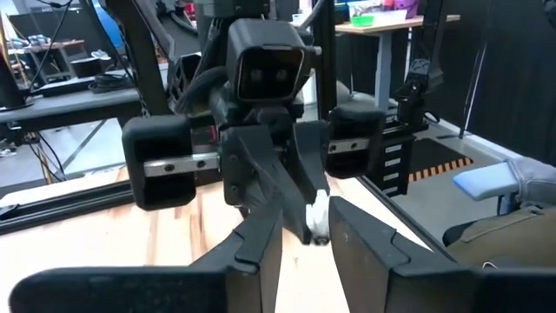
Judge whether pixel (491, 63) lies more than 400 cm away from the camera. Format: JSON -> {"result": false}
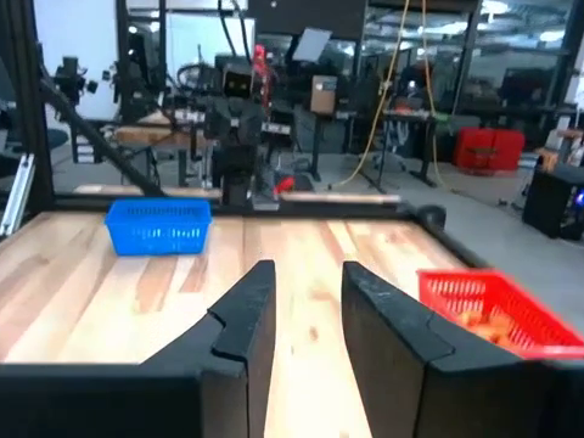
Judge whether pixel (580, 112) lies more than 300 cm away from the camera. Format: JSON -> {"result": true}
